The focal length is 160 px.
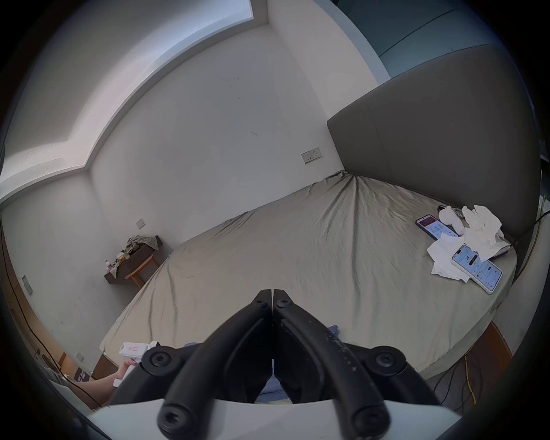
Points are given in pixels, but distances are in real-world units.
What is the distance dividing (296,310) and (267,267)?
56.2 cm

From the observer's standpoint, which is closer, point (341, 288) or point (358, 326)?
point (358, 326)

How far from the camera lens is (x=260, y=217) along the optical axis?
4.138ft

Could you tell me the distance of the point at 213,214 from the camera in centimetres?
161.9

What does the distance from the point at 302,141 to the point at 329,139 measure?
26.5cm

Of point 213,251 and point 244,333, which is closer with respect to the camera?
point 244,333

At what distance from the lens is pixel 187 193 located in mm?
1534

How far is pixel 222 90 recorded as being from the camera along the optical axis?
3.834ft

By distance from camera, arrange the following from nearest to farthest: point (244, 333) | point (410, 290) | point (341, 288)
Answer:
point (244, 333) → point (410, 290) → point (341, 288)

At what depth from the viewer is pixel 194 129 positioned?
130.6 cm

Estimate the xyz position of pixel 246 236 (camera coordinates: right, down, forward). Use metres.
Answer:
(-0.185, 0.104, 1.026)

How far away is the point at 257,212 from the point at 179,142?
108.8 centimetres

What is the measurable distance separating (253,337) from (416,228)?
58.5cm

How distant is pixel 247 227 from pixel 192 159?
0.923 m

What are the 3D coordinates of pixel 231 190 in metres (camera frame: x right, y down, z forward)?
(-0.420, -0.295, 1.527)

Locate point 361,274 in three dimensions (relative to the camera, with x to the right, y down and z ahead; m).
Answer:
(0.235, 0.147, 0.388)

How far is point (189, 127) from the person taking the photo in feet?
4.247

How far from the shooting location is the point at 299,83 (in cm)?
114.9

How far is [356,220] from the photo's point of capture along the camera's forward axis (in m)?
0.622

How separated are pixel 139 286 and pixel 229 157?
159.2 centimetres

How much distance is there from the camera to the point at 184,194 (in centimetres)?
153.9

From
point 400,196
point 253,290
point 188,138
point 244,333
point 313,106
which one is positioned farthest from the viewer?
point 188,138

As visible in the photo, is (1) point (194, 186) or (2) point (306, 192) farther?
(1) point (194, 186)
